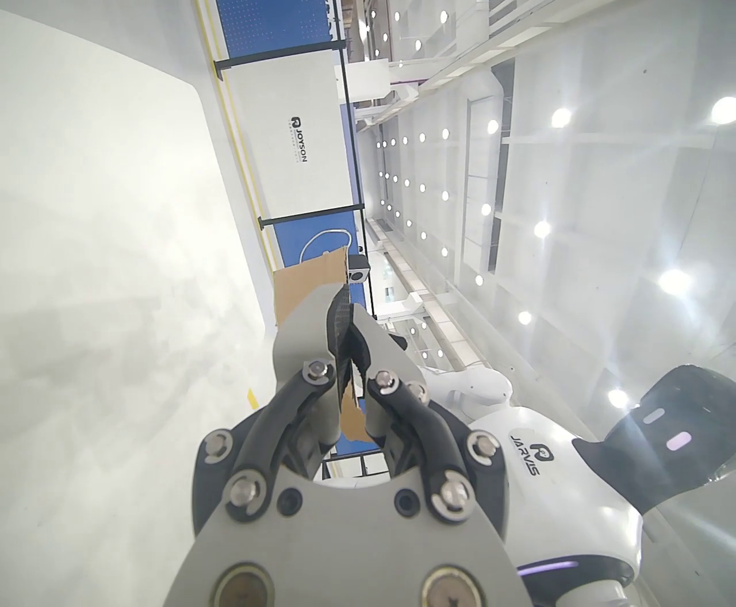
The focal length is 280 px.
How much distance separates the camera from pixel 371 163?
7.489 m

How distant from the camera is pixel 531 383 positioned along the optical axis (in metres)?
4.827

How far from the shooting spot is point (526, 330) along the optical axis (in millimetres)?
4852

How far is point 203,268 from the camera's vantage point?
478 mm

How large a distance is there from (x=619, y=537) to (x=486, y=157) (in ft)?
19.762

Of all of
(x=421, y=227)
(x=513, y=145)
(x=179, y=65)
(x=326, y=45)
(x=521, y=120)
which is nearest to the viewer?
(x=179, y=65)

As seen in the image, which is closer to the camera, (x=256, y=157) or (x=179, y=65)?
(x=179, y=65)

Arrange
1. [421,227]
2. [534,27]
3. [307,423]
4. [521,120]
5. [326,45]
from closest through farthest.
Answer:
[307,423] → [326,45] → [534,27] → [521,120] → [421,227]

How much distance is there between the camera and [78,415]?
0.213 m

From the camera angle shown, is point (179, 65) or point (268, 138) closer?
point (179, 65)

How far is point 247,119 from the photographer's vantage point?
2.598 meters

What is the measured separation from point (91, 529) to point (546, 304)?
5424 mm

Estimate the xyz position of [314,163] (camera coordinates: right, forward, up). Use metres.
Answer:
(-0.387, 2.804, 1.498)

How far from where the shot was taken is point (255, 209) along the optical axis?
3002 millimetres

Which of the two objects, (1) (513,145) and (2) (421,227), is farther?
(2) (421,227)

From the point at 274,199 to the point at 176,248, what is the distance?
112.29 inches

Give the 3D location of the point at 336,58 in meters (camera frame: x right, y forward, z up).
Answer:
(-0.146, 2.442, 2.326)

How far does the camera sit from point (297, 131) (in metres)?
2.656

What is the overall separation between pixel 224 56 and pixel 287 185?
1.221m

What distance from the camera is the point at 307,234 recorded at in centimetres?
318.3

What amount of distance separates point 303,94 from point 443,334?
5.369m

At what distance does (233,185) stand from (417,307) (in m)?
5.362

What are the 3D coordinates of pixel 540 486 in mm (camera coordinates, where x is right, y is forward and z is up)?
(277, 384, -259)
